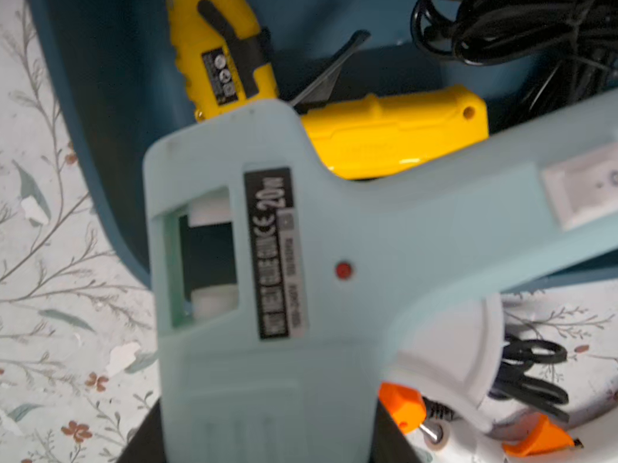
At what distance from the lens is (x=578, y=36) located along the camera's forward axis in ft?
0.39

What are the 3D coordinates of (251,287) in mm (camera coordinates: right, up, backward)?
(-10, -9, -68)

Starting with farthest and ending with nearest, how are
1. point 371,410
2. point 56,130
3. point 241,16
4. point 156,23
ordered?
point 56,130 → point 156,23 → point 241,16 → point 371,410

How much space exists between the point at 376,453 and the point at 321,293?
30mm

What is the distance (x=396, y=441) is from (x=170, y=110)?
0.15 metres

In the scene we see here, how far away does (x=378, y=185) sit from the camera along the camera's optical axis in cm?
7.5

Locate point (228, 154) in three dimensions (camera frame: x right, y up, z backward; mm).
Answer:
(-15, 14, -71)

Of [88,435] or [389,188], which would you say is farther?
[88,435]

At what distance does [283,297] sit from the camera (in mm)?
68

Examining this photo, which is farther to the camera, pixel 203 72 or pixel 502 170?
pixel 203 72

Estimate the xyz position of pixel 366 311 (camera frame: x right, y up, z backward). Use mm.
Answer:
(10, -13, -70)

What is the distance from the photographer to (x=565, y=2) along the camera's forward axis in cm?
11.3

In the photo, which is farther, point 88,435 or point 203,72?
point 88,435

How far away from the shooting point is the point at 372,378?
0.07 meters

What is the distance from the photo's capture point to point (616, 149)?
7.3 cm

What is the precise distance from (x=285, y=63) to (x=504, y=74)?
9.5 cm

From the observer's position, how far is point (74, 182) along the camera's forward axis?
7.70 inches

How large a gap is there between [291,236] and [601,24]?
113 mm

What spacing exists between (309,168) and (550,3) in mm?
97

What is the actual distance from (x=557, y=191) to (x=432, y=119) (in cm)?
8.5

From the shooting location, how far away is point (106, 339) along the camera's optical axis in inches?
9.38

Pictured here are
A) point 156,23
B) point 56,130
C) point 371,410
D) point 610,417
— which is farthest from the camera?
point 610,417

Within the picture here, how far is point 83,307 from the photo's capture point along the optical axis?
228 mm
